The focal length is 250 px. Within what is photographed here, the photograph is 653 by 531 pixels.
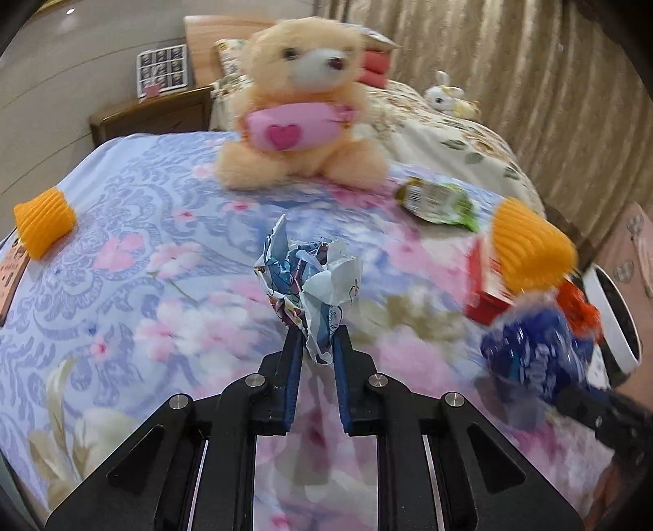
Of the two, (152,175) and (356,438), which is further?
(152,175)

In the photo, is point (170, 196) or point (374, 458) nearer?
point (374, 458)

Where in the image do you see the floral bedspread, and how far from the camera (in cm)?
[134,287], 14.4 cm

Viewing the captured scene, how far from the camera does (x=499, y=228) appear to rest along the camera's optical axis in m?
0.177

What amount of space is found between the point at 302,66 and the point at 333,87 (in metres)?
0.035

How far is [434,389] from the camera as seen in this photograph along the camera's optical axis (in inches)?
5.18

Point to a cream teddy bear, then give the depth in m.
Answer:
[302,119], 0.199 m

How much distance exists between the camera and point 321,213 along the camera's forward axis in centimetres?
23.0

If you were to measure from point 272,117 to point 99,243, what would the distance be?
0.661ft

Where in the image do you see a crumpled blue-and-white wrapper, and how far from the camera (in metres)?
[310,282], 0.100 metres

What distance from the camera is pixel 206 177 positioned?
0.255m

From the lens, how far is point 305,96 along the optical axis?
19.7 centimetres

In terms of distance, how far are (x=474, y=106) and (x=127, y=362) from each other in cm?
144.8

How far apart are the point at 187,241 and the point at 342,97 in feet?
0.640

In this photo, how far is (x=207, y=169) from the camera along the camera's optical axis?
27.0cm

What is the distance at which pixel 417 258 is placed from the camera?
0.213 m

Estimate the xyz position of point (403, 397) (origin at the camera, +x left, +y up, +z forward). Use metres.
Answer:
(-0.024, -0.040, 0.068)

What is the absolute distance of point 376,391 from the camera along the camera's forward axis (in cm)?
7.2

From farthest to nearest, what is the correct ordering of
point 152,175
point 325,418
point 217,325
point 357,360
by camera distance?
1. point 152,175
2. point 217,325
3. point 325,418
4. point 357,360

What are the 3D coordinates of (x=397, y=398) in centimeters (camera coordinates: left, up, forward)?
(-2.2, -4.1, 6.8)
